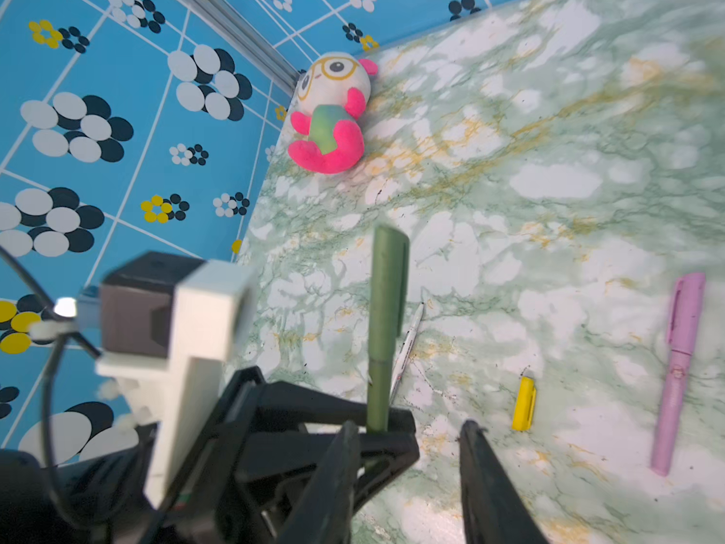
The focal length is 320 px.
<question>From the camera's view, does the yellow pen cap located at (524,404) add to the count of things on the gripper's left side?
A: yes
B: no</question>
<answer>B</answer>
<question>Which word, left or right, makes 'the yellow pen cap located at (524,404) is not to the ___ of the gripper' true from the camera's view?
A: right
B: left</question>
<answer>B</answer>
